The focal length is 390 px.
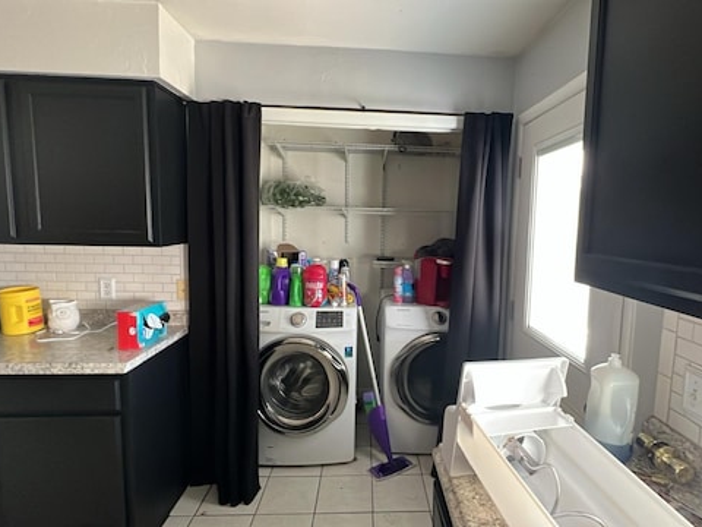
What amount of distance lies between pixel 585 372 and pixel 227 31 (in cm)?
240

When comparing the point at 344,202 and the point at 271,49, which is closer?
the point at 271,49

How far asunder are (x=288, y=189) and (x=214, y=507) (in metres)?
1.92

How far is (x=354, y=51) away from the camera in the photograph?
2239 millimetres

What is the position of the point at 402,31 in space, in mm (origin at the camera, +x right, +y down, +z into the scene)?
(276, -1197, 1989)

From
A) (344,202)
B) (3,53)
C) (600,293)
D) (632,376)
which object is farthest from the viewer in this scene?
(344,202)

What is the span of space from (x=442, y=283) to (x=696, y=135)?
1862 mm

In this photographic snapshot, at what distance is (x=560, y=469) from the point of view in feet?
2.97

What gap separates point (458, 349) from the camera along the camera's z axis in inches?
87.6

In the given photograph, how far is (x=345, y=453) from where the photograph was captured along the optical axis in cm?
243

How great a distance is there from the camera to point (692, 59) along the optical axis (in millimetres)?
571

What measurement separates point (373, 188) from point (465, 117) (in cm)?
97

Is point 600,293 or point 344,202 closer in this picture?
point 600,293

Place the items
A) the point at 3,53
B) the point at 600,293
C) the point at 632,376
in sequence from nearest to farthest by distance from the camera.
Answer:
the point at 632,376 → the point at 600,293 → the point at 3,53

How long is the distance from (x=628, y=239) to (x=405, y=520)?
1.90 m

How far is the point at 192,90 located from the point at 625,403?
2479 mm

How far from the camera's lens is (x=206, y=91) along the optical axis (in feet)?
7.54

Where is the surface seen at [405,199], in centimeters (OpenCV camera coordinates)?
(43, -49, 295)

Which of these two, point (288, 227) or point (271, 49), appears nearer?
point (271, 49)

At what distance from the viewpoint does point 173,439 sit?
218 cm

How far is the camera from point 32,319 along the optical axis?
7.24ft

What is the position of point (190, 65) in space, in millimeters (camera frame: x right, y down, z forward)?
(-871, -1097, 2257)

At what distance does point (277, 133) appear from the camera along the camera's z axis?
9.42 ft
